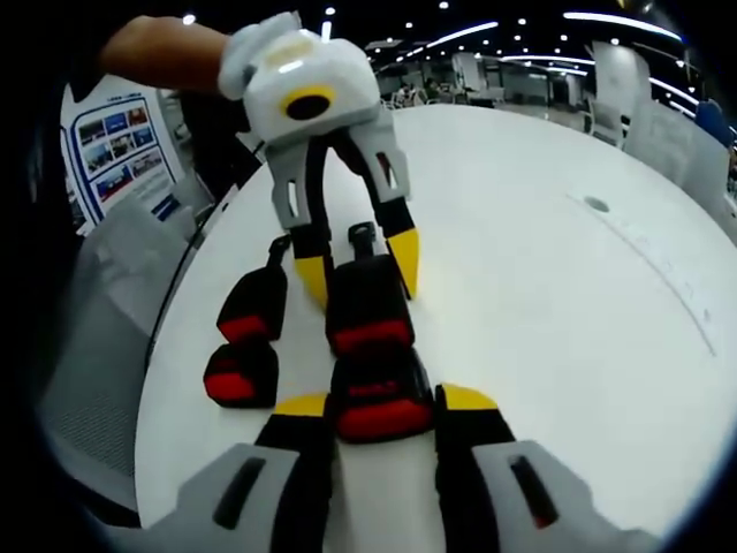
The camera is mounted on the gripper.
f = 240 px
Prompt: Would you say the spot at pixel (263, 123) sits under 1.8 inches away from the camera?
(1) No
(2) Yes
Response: 1

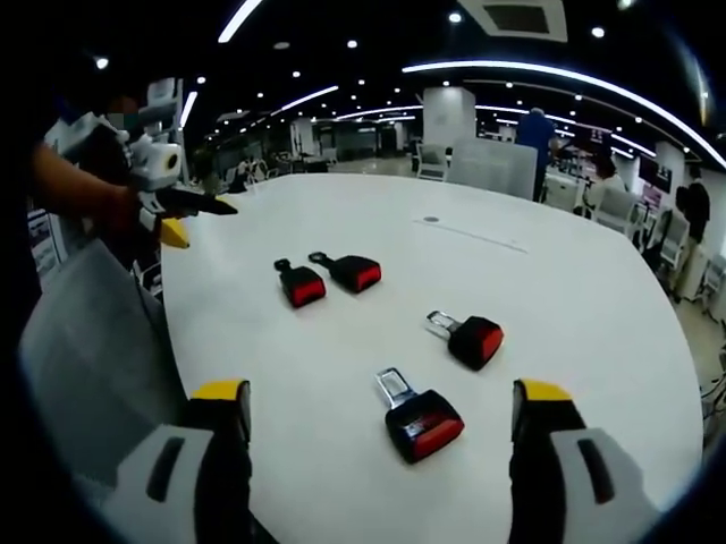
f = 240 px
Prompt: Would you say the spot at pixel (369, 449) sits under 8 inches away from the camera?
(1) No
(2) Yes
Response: 2

